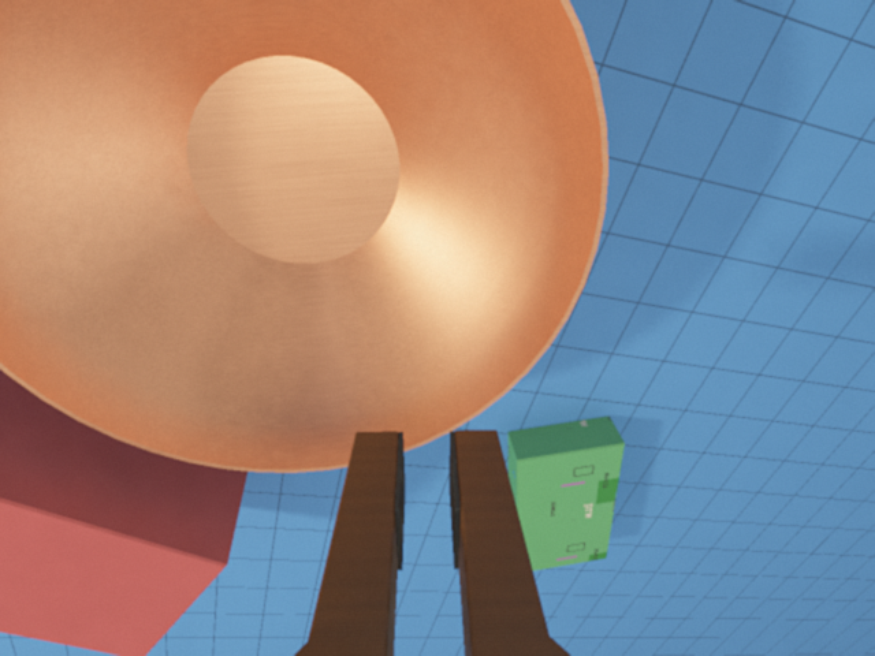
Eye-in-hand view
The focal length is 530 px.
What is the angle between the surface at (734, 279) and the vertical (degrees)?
roughly 90 degrees

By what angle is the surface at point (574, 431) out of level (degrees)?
roughly 90 degrees

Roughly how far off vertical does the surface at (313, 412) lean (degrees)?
roughly 38 degrees

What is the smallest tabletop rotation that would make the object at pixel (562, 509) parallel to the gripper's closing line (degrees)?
roughly 85 degrees

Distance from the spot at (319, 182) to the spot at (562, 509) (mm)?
roughly 219 millimeters

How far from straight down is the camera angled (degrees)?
roughly 34 degrees

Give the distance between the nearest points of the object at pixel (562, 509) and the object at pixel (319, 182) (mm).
roughly 90 millimeters

